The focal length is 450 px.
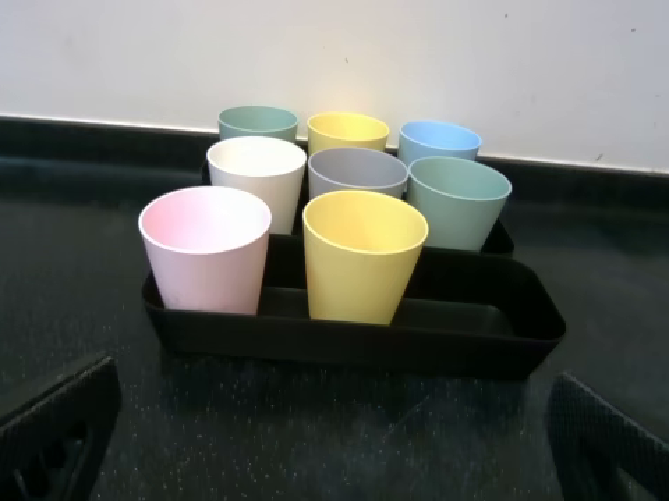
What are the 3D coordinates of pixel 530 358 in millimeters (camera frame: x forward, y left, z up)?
(285, -121, -67)

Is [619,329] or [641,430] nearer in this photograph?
[641,430]

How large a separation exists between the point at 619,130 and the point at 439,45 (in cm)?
21.0

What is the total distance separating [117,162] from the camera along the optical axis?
521mm

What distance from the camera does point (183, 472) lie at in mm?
223

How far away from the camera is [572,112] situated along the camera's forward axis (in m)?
0.474

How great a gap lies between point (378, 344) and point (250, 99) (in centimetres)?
32.8

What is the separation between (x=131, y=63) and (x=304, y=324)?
38.1 centimetres

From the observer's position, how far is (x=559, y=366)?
317 millimetres

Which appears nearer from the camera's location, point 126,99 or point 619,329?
point 619,329

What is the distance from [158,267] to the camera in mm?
255

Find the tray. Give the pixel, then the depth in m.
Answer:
(473, 341), 0.277 m

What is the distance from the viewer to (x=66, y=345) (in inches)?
11.19

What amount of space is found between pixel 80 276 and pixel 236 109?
219 mm

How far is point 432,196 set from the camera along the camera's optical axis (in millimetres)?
340

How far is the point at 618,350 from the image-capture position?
337 millimetres

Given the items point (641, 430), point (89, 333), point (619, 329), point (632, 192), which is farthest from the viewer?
point (632, 192)

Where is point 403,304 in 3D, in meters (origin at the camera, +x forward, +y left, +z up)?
(0.355, -0.053, -0.042)
